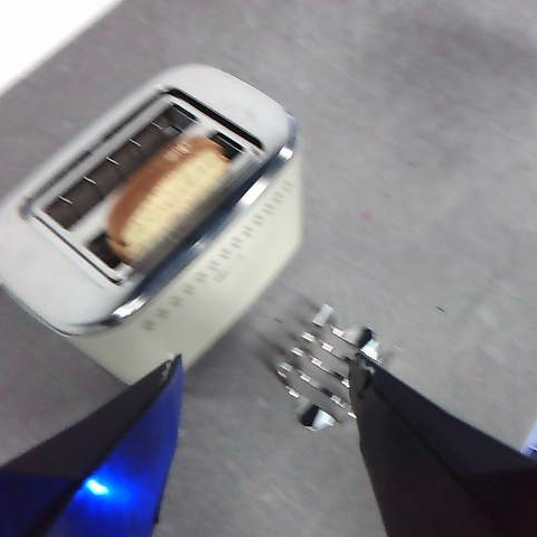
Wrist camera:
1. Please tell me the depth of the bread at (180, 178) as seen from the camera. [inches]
Somewhere near 14.5 in.
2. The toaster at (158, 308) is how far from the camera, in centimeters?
The toaster at (158, 308) sits about 37.4 cm away.
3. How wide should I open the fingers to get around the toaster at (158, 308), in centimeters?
Probably around 25.0 cm.
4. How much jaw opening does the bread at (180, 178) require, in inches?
About 2.0 in.
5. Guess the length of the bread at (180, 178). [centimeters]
10.9 cm end to end.
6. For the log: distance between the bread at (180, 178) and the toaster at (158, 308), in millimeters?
About 96 mm, straight-line.
